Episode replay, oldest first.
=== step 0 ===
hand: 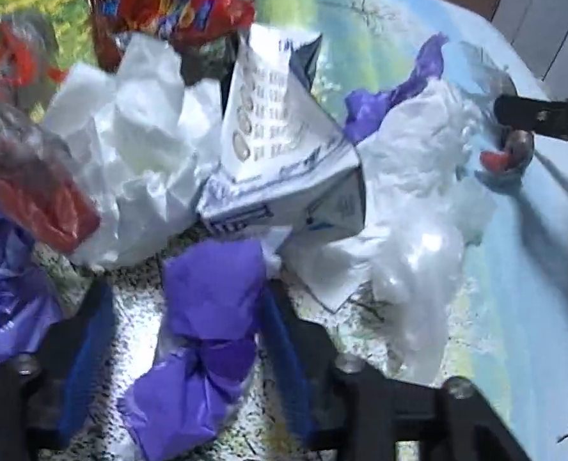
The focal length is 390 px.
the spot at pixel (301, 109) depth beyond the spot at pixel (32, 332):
1.5 in
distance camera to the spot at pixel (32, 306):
3.9 in
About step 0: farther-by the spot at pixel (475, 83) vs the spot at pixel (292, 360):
8.0 in
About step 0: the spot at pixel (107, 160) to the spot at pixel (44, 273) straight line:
1.7 in
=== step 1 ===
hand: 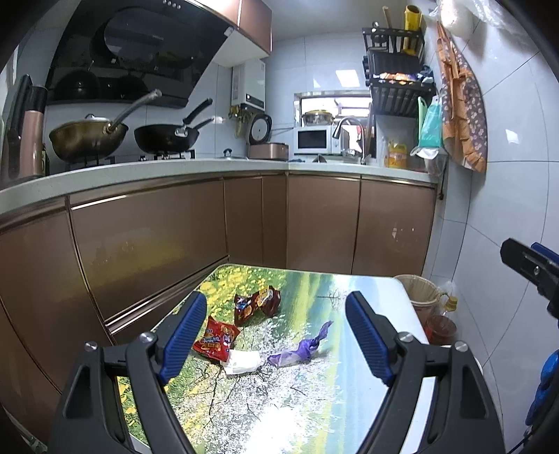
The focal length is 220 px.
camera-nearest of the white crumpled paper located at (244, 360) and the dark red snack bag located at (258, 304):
The white crumpled paper
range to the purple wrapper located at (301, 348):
13.0 in
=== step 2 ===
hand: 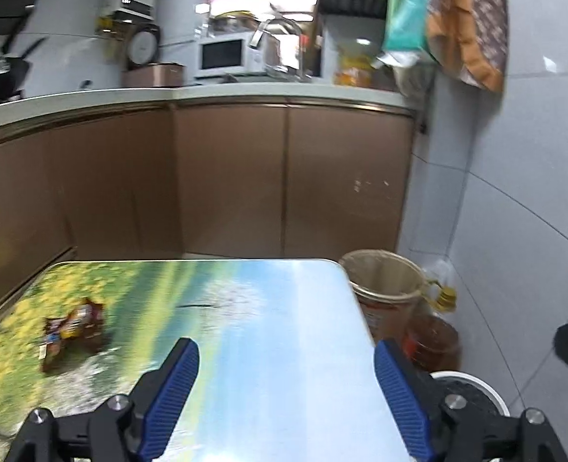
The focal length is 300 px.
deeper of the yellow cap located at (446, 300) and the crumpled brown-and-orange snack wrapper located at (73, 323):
The yellow cap
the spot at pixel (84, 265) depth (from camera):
19.3 in
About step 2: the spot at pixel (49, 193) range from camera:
21.4 in
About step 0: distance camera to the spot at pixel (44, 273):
4.2 in
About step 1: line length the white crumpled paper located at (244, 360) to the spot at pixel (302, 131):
70.2 in
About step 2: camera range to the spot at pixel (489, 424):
2.2 in
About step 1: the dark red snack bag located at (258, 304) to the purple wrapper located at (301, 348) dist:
5.6 in
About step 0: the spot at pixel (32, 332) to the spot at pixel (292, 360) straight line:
3.0 in
